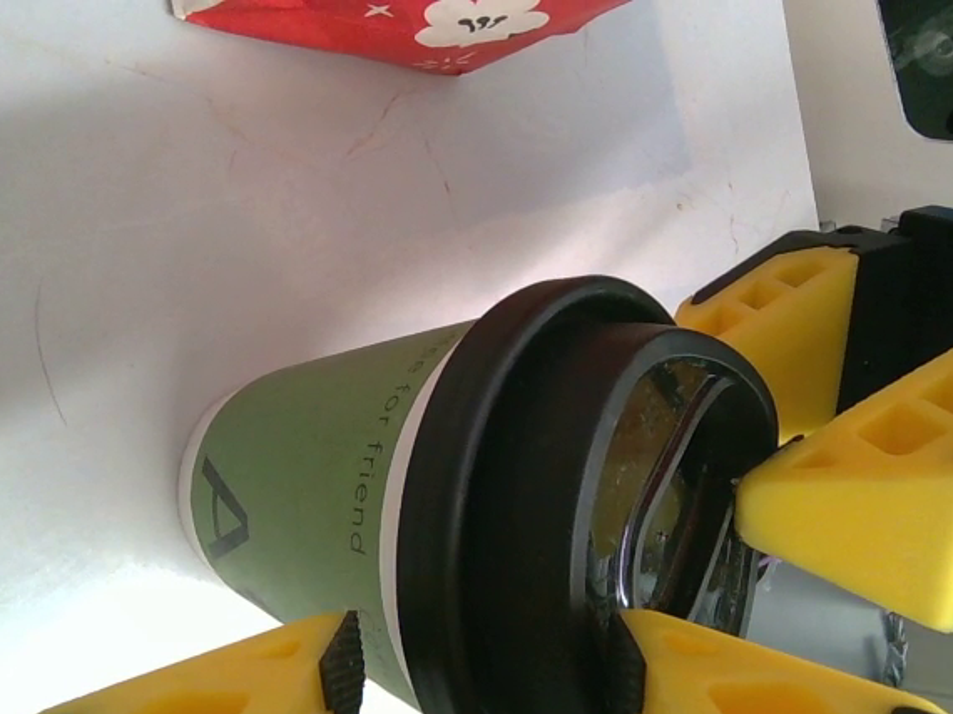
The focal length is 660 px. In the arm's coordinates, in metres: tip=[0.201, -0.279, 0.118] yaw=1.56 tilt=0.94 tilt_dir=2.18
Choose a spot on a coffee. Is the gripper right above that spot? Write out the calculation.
Coffee: pixel (301, 500)
Spot straight below the gripper: (480, 645)
Offset right in the picture: about -0.006 m
Offset up in the picture: about 0.019 m
Picture right, in the arm's axes = (cos(yaw), sin(yaw)) = (cos(1.56), sin(1.56)) = (0.011, 1.000)
Picture up, in the arm's axes = (-sin(yaw), cos(yaw)) = (-1.000, 0.011)
Move = offset right * picture right + offset up * picture up = -0.006 * (0.011, 1.000) + 0.019 * (-1.000, 0.011) = (-0.019, -0.006) m
New position = tip + move = (0.201, -0.279) + (-0.019, -0.006) = (0.182, -0.285) m
Distance to move = sqrt((-0.019)^2 + (-0.006)^2) = 0.01992 m
Lined up (within 0.02 m)? 0.01992 < 0.02, so yes
